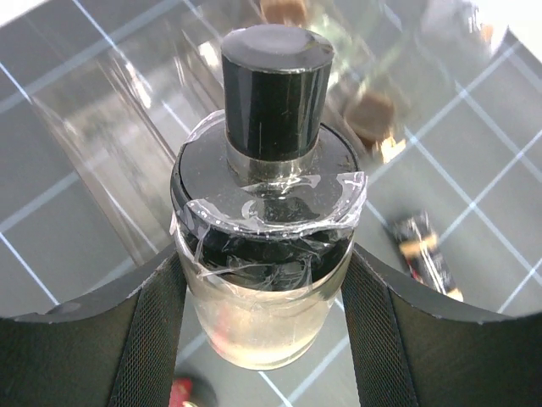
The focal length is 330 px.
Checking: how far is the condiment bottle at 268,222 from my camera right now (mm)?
81 millimetres, roughly.
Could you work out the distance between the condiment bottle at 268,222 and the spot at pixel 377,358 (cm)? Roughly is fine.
Around 5 centimetres.
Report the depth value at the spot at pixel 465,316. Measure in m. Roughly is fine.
Roughly 0.06 metres.
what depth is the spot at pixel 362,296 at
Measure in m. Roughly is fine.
It's about 0.11 metres away.
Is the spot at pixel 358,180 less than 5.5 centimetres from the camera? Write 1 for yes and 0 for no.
0
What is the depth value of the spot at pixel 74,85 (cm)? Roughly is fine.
Roughly 37 centimetres from the viewpoint.
